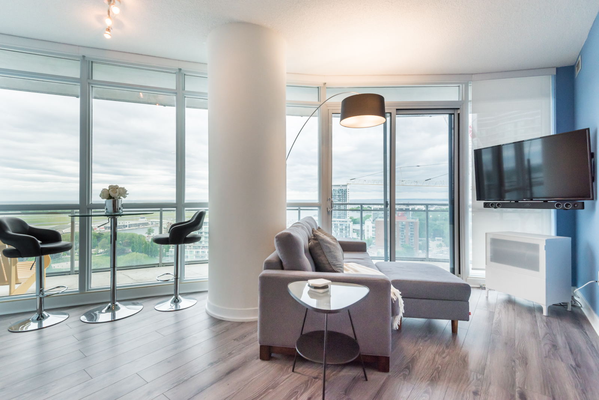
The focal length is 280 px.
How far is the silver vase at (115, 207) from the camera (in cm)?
272.3
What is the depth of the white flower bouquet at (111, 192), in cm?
271.9
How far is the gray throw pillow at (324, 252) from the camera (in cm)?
227.1
